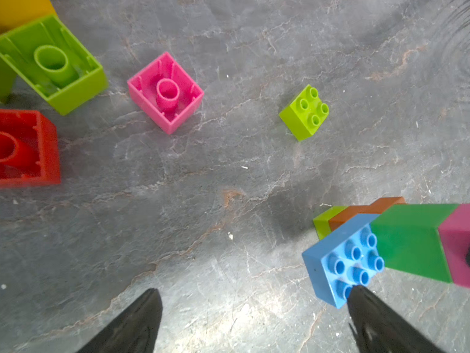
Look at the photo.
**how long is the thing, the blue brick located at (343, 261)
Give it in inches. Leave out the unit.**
2.1

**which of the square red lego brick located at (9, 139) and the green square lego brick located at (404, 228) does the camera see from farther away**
green square lego brick

